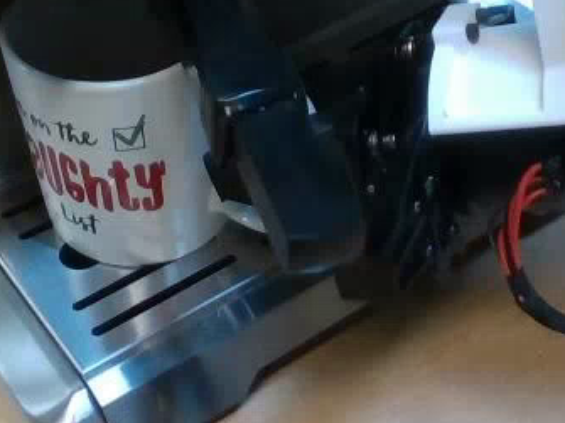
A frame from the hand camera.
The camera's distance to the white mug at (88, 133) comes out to 36 cm.
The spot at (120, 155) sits 36 cm from the camera.
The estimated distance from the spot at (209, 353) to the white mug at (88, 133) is 10 cm.
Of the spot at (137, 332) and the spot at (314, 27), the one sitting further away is the spot at (314, 27).
